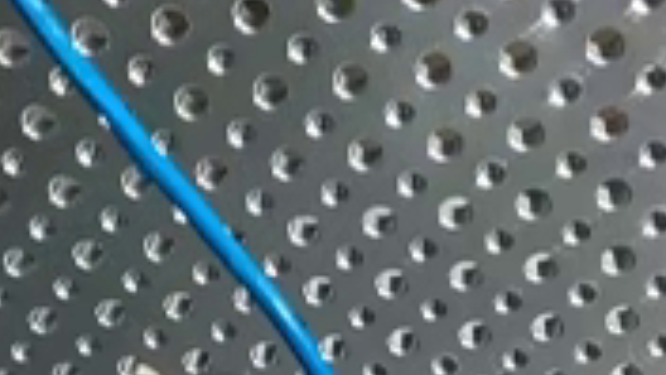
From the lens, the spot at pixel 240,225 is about 30.1 cm away.
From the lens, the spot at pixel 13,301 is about 32.1 cm away.
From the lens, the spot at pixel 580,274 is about 29.9 cm away.
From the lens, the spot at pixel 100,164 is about 29.5 cm away.
